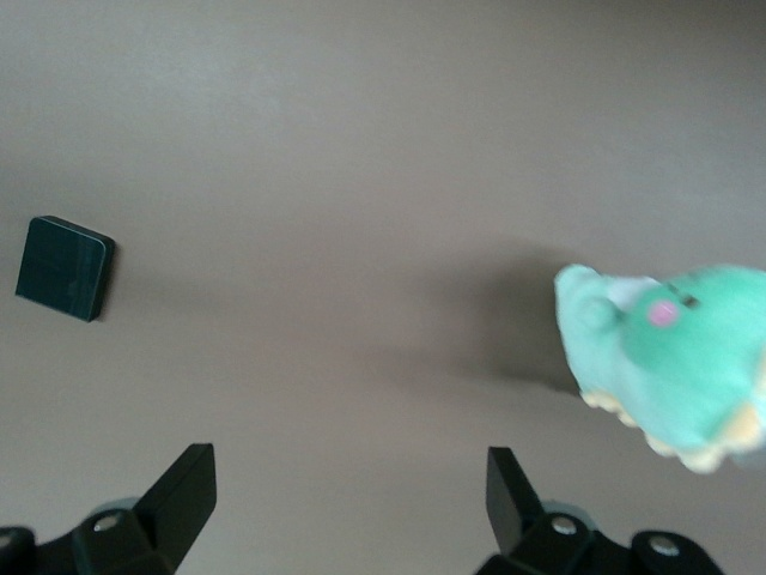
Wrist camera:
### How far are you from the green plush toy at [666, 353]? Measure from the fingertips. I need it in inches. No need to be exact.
approx. 9 in

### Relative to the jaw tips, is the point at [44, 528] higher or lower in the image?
lower

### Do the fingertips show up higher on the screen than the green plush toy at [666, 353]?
no

